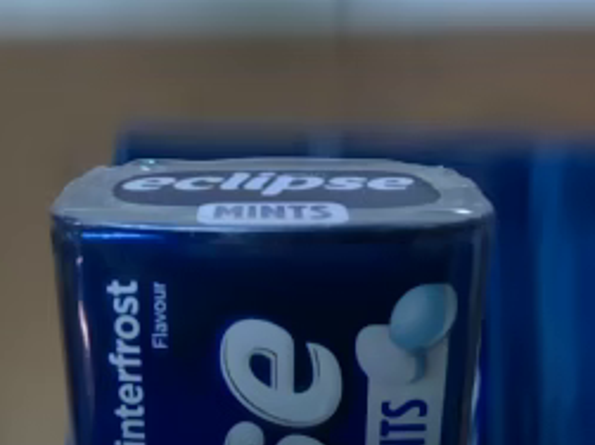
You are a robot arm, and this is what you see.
> In this picture, how far from the camera is the spot at (60, 387), in inches? Roughly is fine. Reply in plain English.
It's 16 inches away.
> Where along the depth axis is the spot at (93, 105), counting from the camera, in inches? Roughly is fine. Reply in plain English.
19 inches or so.
> So how far is the spot at (93, 105) from the spot at (420, 408), in inches? Roughly is fine. Reply in plain English.
Around 17 inches.
> Camera distance of the spot at (295, 408), in inches? Roughly is fine. Reply in plain English.
Approximately 3 inches.
> So how far away from us is the dark blue mint tin at (278, 391) in this picture, in inches? Roughly is fine. Reply in plain English.
Around 3 inches.
> What's the distance to the spot at (392, 339) from the camera position, in inches? Roughly is fine. Reply in plain English.
3 inches.
> At what distance from the camera does the spot at (420, 408) appear, in inches? Roughly is fine. Reply in plain English.
Around 3 inches.
